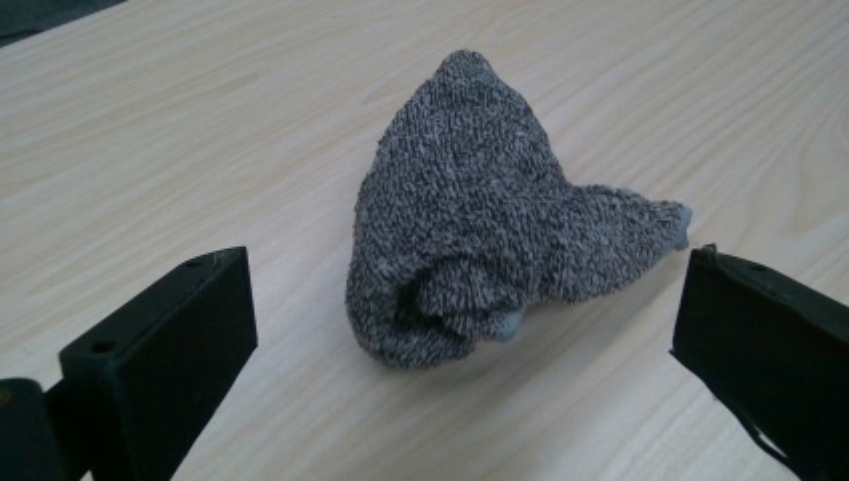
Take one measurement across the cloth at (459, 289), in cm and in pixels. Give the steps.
Physical span ≈ 9.2 cm
Edge pixels: (401, 367), (555, 160)
Span in the image = sqrt((555 - 401)^2 + (367 - 160)^2) = 258 px
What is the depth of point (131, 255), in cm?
19.6
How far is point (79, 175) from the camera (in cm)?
21.7
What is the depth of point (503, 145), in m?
0.150
